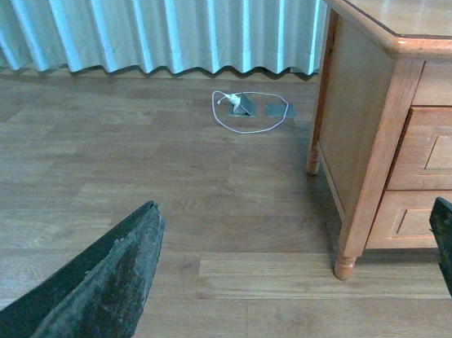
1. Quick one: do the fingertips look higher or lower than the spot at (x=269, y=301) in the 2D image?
higher
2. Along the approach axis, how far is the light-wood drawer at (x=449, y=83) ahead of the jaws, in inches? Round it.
13 in
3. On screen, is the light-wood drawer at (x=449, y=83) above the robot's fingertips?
yes
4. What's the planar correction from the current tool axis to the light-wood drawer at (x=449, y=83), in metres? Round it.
right: 0.23 m, then down: 0.07 m
